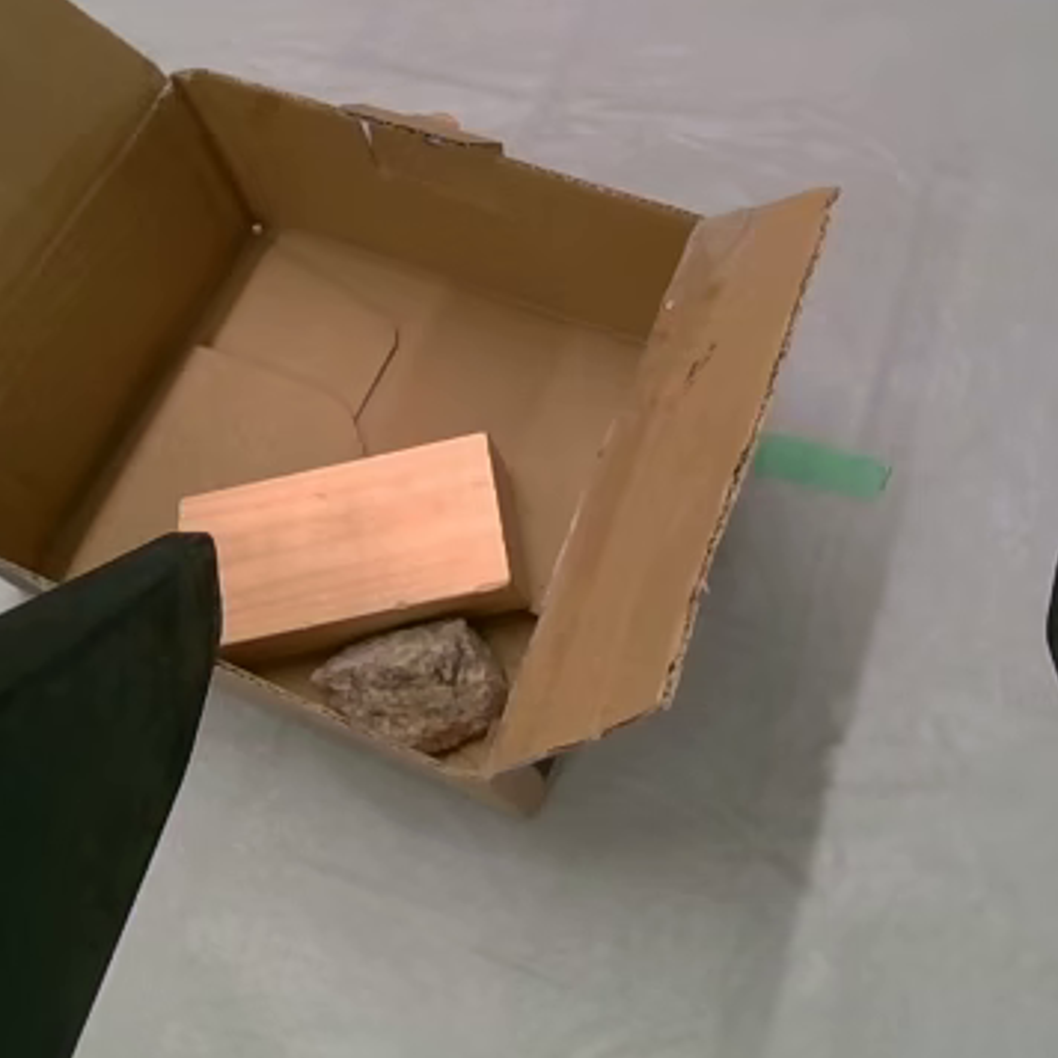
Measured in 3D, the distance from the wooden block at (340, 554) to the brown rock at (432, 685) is 2.3 inches.
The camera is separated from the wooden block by 16.6 inches.
